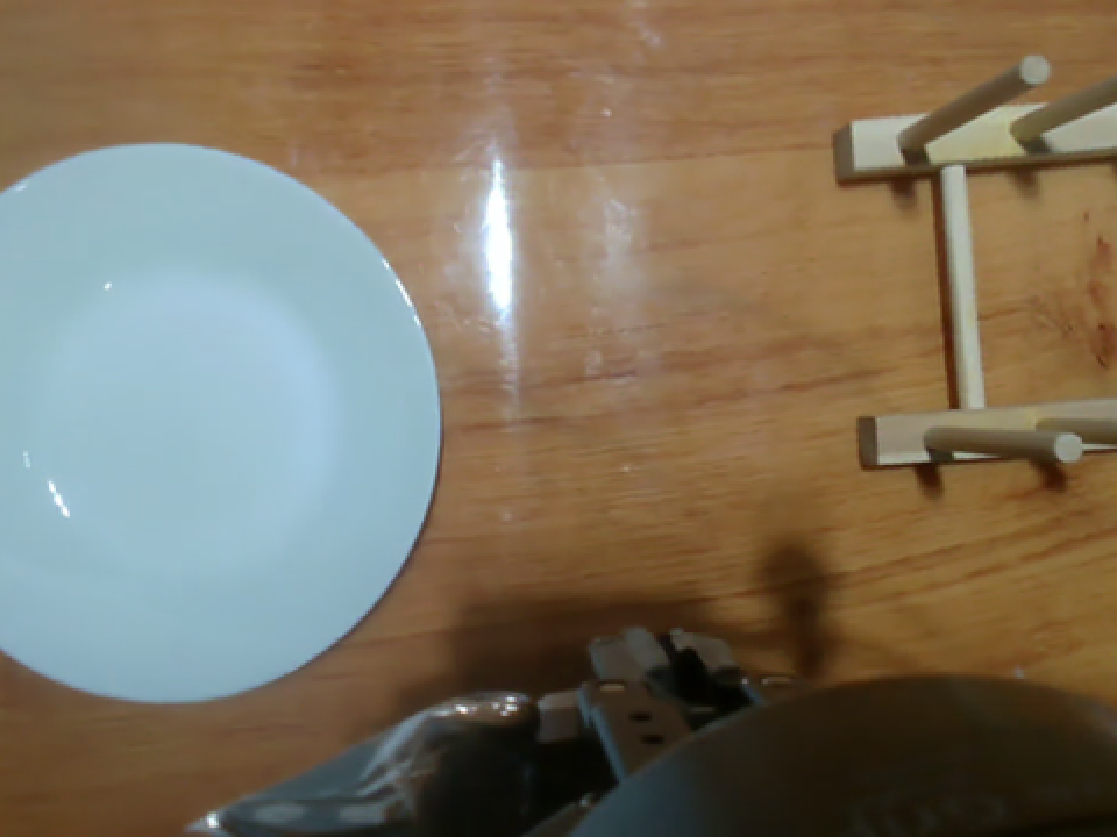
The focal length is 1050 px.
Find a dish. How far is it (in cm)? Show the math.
Position in the image: (164, 405)
Endpoints: (161, 145), (161, 700)
Size in the image = 700 - 145 = 555 px
Real size ≈ 20.9 cm
Depth = focal length · real size / size in the image = 1050 · 20.9 / 555 = 39.5 cm
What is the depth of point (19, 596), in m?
0.41
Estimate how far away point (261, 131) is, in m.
0.42
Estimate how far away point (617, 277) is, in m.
0.42
